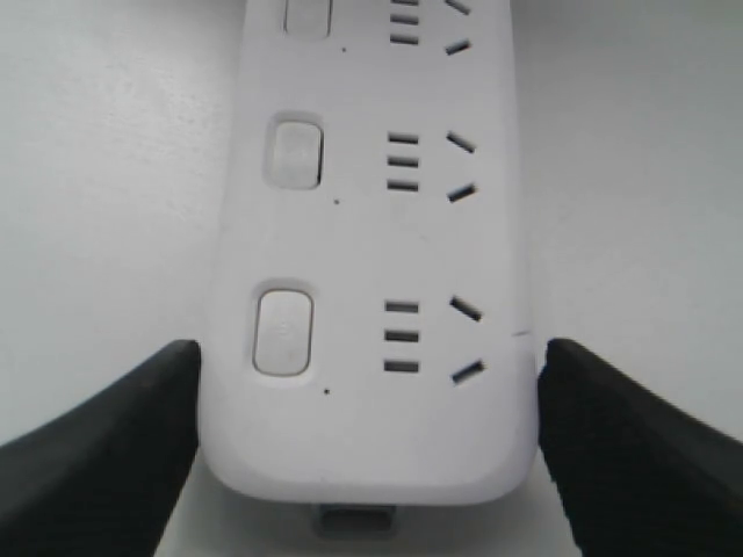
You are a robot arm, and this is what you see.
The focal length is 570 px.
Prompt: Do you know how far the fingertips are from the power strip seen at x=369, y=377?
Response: 10 mm

